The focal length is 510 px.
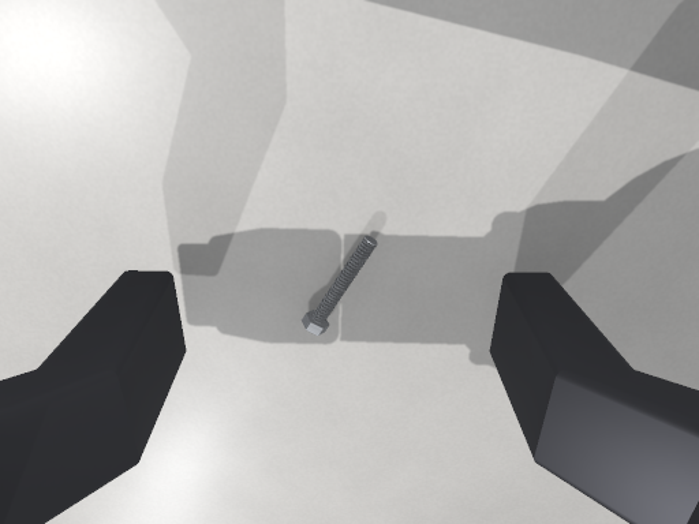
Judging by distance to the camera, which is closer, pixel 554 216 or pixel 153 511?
pixel 554 216

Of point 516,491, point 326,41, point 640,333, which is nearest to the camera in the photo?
point 326,41

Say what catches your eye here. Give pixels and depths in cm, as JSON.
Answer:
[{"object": "bolt", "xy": [339, 288], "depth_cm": 9.7}]

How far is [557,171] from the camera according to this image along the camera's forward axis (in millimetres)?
90

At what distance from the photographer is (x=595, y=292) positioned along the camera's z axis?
0.100 metres

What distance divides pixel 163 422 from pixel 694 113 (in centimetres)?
12.2

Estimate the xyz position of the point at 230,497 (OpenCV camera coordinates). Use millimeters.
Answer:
(-30, 59, 129)

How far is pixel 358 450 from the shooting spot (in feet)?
0.396

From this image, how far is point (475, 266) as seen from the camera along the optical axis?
0.098 metres

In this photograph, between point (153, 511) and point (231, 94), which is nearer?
point (231, 94)

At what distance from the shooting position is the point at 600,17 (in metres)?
0.079

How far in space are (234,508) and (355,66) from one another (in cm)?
11.0

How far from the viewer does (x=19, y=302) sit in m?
0.104

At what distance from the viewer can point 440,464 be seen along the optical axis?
0.122m

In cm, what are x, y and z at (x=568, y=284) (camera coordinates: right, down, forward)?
(4.3, 0.4, 10.0)

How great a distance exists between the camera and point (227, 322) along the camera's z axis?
106 mm

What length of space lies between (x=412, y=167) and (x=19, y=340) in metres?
0.090
